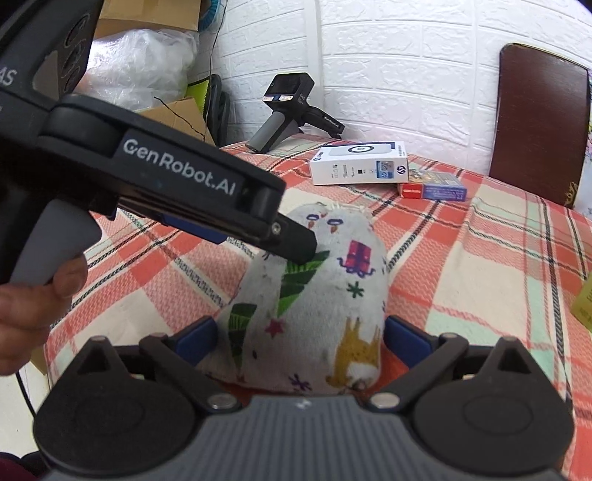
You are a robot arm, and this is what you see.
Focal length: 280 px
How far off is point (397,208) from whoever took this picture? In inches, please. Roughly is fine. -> 11 inches
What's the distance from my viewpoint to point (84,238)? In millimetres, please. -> 88 millimetres
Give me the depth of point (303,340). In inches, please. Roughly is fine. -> 4 inches
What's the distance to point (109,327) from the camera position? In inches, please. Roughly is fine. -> 7 inches
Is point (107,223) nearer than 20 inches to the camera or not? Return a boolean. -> true
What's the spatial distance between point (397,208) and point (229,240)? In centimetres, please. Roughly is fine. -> 18 centimetres
